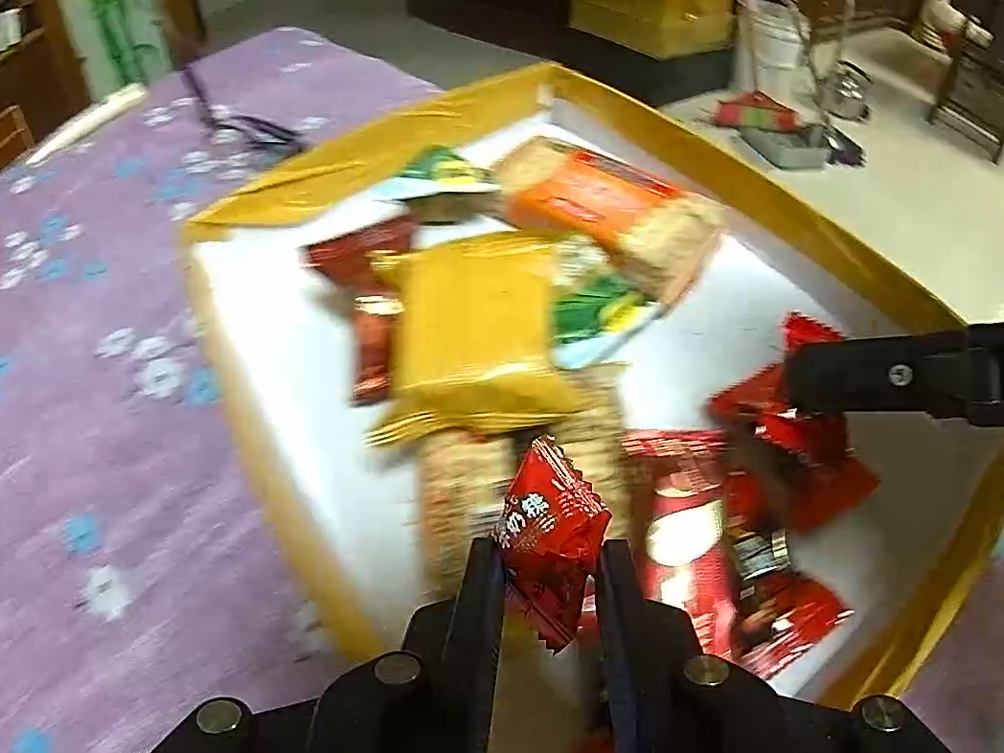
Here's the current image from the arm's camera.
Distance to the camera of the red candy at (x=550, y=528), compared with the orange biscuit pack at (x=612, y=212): closer.
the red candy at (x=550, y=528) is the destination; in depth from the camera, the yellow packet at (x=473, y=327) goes closer
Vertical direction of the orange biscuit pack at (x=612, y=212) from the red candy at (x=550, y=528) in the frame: up
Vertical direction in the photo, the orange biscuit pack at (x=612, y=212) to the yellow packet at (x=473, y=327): down.
